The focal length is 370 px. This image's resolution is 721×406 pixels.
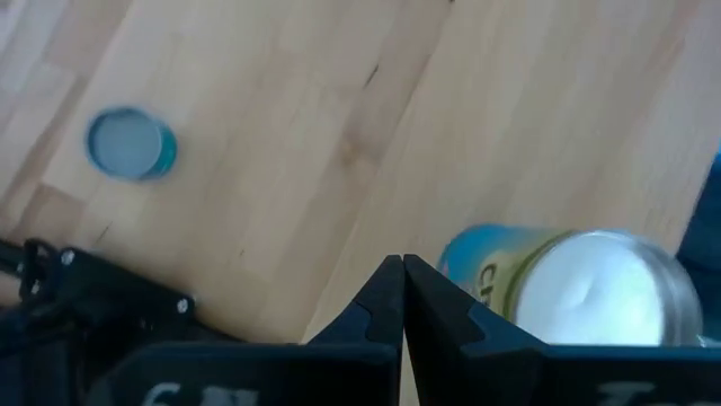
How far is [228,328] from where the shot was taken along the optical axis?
34.8 centimetres

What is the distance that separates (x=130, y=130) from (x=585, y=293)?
13.95 inches

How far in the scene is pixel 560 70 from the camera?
22.9cm

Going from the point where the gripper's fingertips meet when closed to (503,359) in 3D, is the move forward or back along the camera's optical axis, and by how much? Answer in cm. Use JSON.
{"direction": "back", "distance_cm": 6.6}

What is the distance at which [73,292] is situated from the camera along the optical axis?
31.5 centimetres

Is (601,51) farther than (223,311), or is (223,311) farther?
(223,311)

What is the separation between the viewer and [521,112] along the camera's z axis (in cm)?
22.5

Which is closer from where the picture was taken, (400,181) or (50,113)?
(400,181)

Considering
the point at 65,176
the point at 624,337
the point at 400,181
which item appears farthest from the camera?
the point at 65,176

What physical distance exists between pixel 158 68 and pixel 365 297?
0.37 metres

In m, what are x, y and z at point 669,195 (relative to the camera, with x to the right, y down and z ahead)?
(0.197, -0.007, 0.233)

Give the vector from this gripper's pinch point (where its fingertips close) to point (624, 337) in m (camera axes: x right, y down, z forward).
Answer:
(0.082, 0.027, 0.018)

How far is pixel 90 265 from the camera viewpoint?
32.0 centimetres

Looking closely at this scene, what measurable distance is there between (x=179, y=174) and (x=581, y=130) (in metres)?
0.34

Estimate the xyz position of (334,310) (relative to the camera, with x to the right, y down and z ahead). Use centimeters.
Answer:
(-1.7, 6.0, 21.1)

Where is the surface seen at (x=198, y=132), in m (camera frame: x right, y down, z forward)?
(-0.159, -0.072, 0.351)

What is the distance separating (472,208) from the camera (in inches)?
8.67

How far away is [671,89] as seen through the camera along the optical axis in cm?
23.5

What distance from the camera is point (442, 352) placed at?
0.07 meters

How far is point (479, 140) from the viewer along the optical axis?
8.74 inches

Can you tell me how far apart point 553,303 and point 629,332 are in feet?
0.10

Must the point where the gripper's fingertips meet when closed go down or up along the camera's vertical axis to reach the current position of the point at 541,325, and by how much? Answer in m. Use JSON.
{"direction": "down", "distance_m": 0.022}

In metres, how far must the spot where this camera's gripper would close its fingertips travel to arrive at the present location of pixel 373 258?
0.10

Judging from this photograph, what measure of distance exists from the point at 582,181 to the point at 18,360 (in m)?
0.34

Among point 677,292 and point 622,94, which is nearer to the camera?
point 677,292

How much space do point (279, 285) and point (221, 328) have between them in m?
0.07

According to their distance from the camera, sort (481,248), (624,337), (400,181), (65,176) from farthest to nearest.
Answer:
(65,176), (400,181), (481,248), (624,337)
